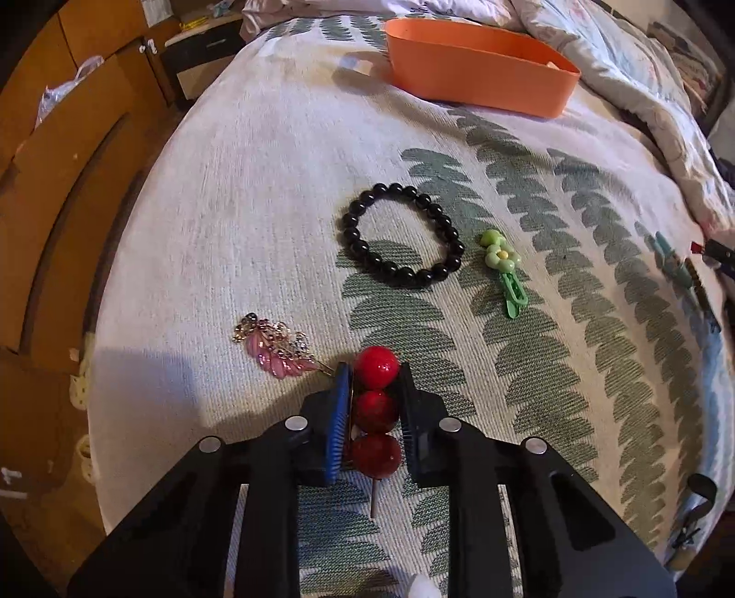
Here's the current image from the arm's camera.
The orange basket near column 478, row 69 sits 0.171m from the camera.
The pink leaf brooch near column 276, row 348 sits 0.121m from the camera.
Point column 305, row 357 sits 0.122m from the camera.
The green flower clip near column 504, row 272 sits 0.138m from the camera.
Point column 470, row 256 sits 0.151m from the camera.
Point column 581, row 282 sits 0.144m from the camera.
